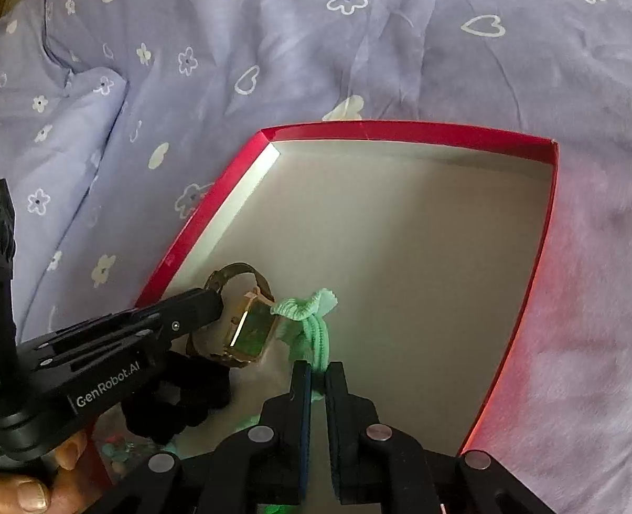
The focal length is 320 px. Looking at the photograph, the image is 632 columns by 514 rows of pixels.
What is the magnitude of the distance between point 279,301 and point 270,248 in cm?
4.0

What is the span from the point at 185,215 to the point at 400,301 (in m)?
0.201

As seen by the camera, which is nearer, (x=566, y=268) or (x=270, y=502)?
(x=270, y=502)

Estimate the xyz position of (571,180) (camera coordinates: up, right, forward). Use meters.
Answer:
(0.042, 0.127, 0.121)

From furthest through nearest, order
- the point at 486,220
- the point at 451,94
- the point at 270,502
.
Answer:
the point at 451,94 > the point at 486,220 > the point at 270,502

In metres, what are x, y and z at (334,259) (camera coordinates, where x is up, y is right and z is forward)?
(-0.001, 0.010, 0.172)

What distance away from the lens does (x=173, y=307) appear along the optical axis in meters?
0.160

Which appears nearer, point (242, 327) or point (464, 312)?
point (464, 312)

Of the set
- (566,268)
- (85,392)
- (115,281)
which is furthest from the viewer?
(115,281)

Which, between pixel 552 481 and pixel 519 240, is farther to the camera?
pixel 519 240

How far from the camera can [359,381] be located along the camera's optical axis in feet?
0.425

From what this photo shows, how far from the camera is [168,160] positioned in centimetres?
33.5

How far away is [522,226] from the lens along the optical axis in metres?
0.125

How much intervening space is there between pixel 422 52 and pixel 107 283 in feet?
1.185

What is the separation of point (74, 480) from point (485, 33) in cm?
39.3

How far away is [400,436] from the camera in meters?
0.073

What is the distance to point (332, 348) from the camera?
0.145 m

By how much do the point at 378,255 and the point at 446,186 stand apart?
5.2cm

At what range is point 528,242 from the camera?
0.391 feet

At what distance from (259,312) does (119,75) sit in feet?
1.980

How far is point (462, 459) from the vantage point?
0.206 ft

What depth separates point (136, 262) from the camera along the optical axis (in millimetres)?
270

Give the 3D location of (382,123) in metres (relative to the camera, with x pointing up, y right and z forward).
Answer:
(0.079, 0.039, 0.177)
